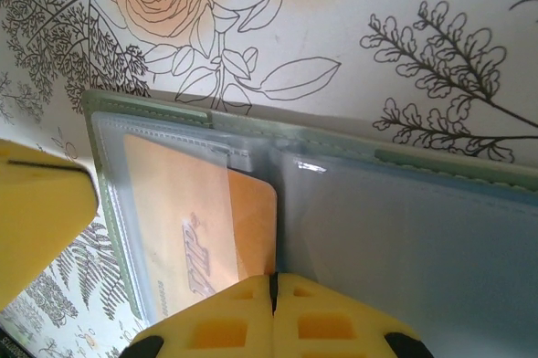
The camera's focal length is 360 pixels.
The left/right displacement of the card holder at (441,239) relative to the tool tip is 3.3cm right.
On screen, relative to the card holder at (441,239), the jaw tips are lower.
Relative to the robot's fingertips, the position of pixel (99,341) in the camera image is lower.
